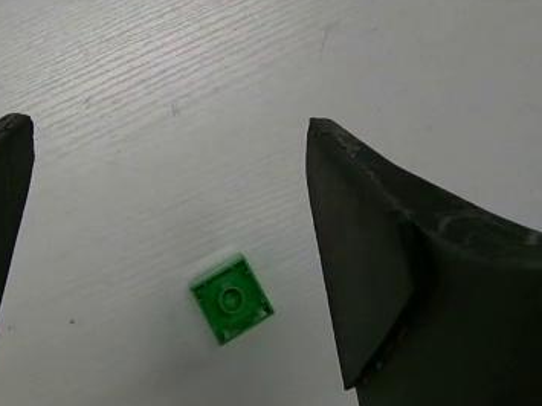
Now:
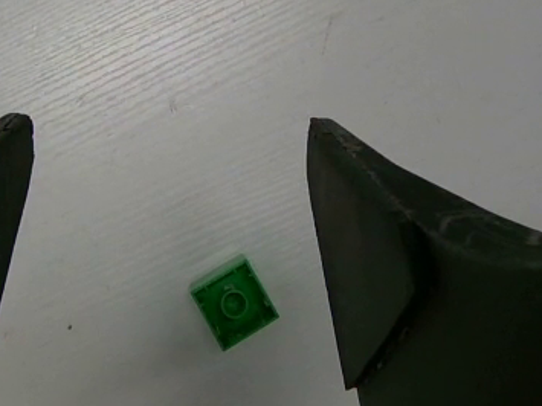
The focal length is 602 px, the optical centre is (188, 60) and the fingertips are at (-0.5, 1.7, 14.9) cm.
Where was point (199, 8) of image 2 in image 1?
[201, 16]
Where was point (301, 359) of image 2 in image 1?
[296, 355]
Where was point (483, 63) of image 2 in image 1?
[473, 73]
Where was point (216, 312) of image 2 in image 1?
[213, 307]
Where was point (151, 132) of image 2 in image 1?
[154, 134]
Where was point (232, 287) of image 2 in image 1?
[230, 284]
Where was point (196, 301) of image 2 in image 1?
[195, 297]
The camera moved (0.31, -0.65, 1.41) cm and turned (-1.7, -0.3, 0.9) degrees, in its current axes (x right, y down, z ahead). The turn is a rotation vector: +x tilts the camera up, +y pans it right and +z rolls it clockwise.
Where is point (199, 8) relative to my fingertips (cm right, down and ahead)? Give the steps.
Match in image 1: (201, 16)
Lens distortion: small, but the point shifts too little to triangulate reliably
Depth ≈ 33.1 cm
Right of the camera = (x − centre x) × depth / focal length = (199 − 188) × 33.1 / 602 = 0.6 cm
Down from the camera = (y − centre y) × depth / focal length = (8 − 60) × 33.1 / 602 = -2.9 cm
From the fingertips = (right, down, depth) − fingertips = (0.6, -2.9, 33.1) − (-0.5, 1.7, 14.9) = (1.1, -4.6, 18.2) cm
Is that point where the fingertips would close? no
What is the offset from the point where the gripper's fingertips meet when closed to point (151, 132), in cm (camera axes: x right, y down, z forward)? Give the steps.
Match in image 1: (154, 134)
Lens distortion: small, but the point shifts too little to triangulate reliably
Depth ≈ 32.0 cm
Right of the camera = (x − centre x) × depth / focal length = (151 − 188) × 32.0 / 602 = -2.0 cm
Down from the camera = (y − centre y) × depth / focal length = (132 − 60) × 32.0 / 602 = 3.8 cm
From the fingertips = (right, down, depth) − fingertips = (-2.0, 3.8, 32.0) − (-0.5, 1.7, 14.9) = (-1.5, 2.1, 17.1) cm
Is that point where the fingertips would close? no
